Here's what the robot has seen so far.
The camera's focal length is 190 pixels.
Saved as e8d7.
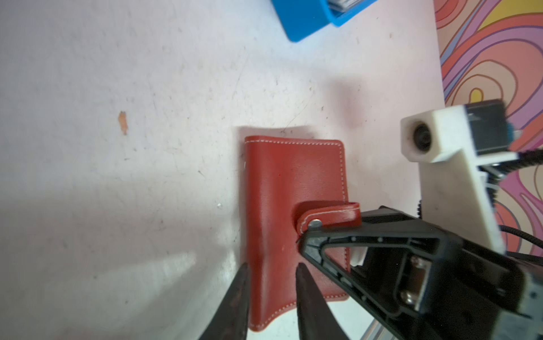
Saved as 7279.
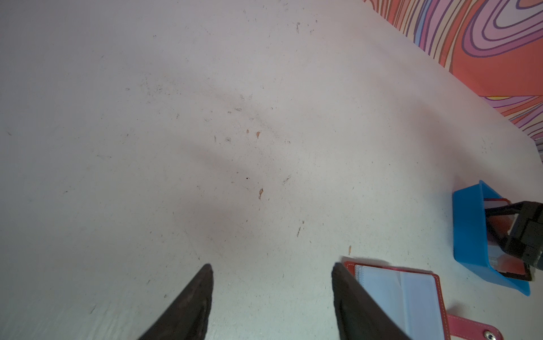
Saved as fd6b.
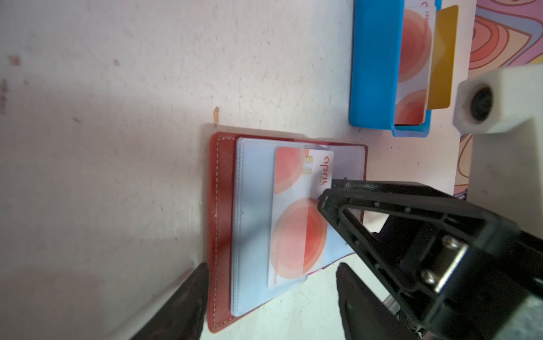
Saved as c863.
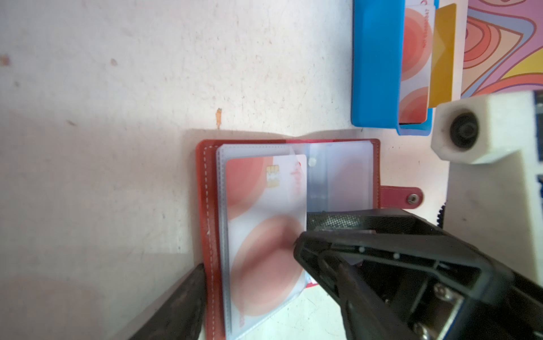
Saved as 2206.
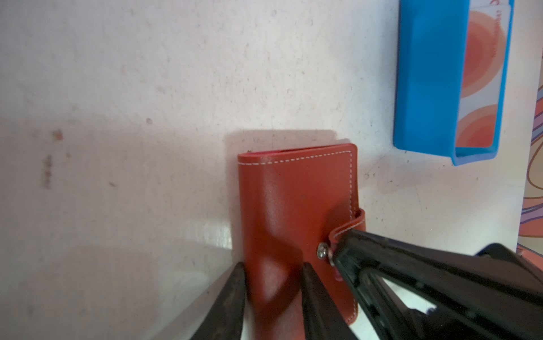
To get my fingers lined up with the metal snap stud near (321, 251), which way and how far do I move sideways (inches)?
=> 1.0in right
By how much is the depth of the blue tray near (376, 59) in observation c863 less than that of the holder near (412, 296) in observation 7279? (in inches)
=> 3.1in
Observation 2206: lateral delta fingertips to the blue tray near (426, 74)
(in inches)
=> 4.1in right
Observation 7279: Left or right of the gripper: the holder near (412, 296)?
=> right
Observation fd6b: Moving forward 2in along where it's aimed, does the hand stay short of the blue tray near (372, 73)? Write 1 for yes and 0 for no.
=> 1
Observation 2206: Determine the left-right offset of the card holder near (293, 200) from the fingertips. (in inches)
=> 0.4in right
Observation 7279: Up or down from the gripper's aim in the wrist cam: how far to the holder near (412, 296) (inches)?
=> 5.6in down
